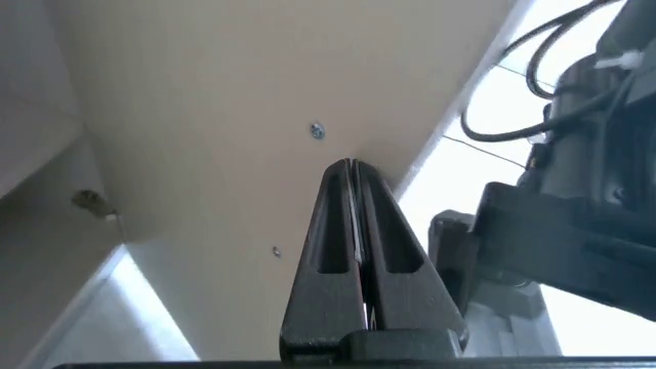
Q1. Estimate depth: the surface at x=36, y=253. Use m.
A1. 0.605

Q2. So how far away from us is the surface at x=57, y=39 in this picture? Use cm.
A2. 38.1

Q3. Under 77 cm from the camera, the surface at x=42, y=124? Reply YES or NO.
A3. YES

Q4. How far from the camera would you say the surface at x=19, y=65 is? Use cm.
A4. 40.8

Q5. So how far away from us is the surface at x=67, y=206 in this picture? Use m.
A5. 0.613

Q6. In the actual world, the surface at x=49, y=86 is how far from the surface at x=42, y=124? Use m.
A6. 0.052

